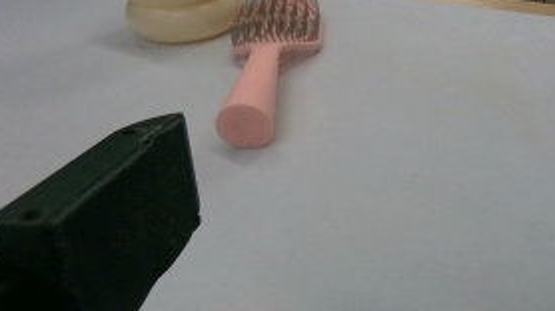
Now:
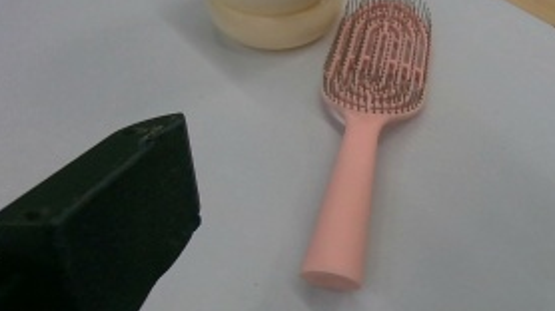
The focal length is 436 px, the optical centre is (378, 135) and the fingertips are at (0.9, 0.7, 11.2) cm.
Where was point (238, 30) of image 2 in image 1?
[155, 29]
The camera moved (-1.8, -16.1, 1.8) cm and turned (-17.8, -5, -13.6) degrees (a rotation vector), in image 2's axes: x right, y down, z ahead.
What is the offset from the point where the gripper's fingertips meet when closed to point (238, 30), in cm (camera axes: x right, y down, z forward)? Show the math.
In image 1: (155, 29)
Lens distortion: small
Without the rotation = (155, 29) rotated by (17.8, 5, 13.6) degrees = (222, -177)
Parallax in y = -177 − 30 = -207 px
Pixels from centre = -177 − 135 = -312 px
Depth = (focal length × move down − pixels from centre × move ahead) / parallax = (436 × (-16.1) − (-312) × 1.8) / (-207) = (-7019.6 − (-561.6)) / (-207) = -6458 / (-207) = 31.2 cm
Right of the camera = (x − centre x) × depth / focal length = (238 − 378) × 31.2 / 436 = -10.0 cm
Down from the camera = (y − centre y) × depth / focal length = (30 − 135) × 31.2 / 436 = -7.5 cm
From the fingertips = (right, down, depth) − fingertips = (-10.0, -7.5, 31.2) − (0.9, 0.7, 11.2) = (-10.9, -8.2, 20.0) cm
Between the fingers? no
